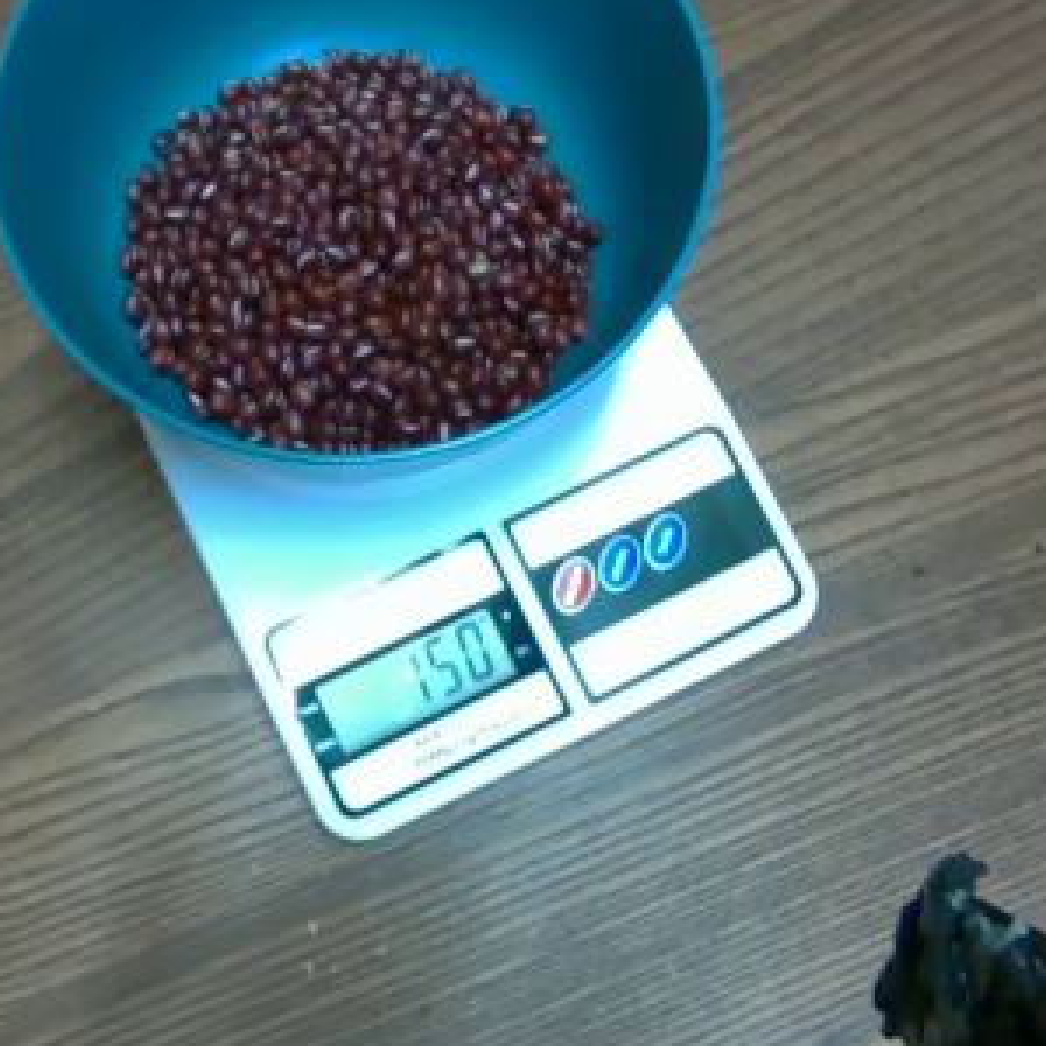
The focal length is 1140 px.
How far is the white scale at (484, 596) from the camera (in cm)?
32.2
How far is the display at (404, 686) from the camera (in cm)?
31.4
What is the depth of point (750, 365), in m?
0.349
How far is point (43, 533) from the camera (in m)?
0.343
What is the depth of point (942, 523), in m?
0.334
